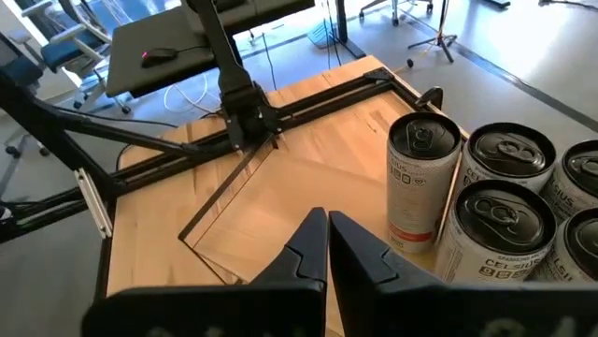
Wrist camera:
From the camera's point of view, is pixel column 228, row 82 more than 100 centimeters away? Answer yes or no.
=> No.
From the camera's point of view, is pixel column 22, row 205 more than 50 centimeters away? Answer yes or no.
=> Yes.
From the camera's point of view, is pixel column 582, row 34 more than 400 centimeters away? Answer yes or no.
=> No.
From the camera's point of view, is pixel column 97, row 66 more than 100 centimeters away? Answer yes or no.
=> Yes.
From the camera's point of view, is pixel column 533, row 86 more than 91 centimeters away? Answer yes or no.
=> Yes.
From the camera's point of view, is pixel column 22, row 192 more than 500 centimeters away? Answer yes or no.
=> No.
